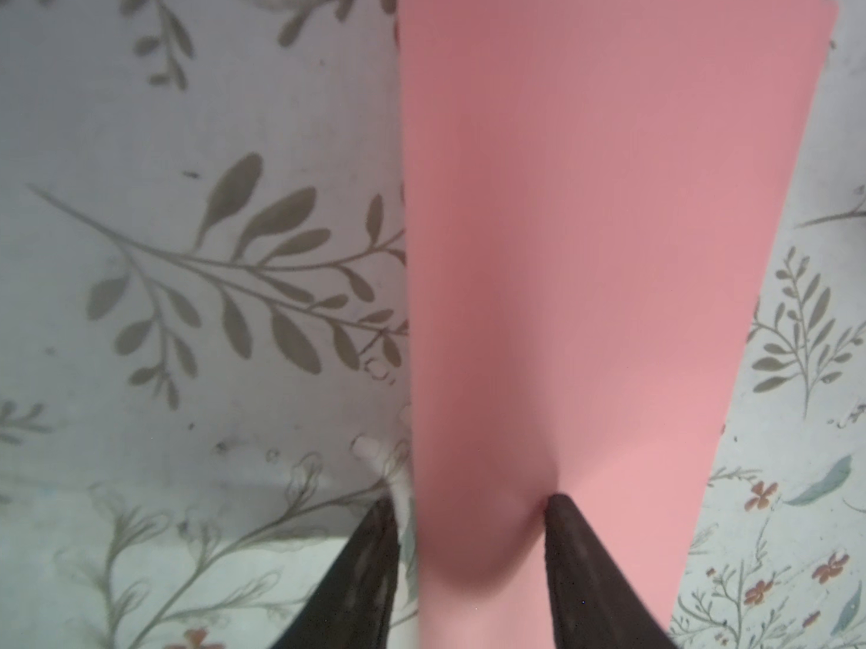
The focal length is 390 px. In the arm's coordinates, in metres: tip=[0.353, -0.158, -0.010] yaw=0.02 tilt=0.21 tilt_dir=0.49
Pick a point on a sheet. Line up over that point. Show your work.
Sheet: pixel (585, 218)
Where the gripper would land: (469, 509)
Offset right in the image ~ 0.025 m
Offset up in the image ~ 0.066 m
Image right, in the arm's axes = (cos(yaw), sin(yaw)) = (cos(0.02), sin(0.02)) = (1.000, 0.020)
Image up, in the arm's axes = (-sin(yaw), cos(yaw)) = (-0.020, 1.000)
Move = offset right * image right + offset up * image up = 0.025 * (1.000, 0.020) + 0.066 * (-0.020, 1.000) = (0.024, 0.067) m
Target = tip + move = (0.353, -0.158) + (0.024, 0.067) = (0.377, -0.091) m
Distance to move = sqrt(0.024**2 + 0.067**2) = 0.071 m
Lined up already (within 0.02 m)? 0.071 >= 0.02, so no
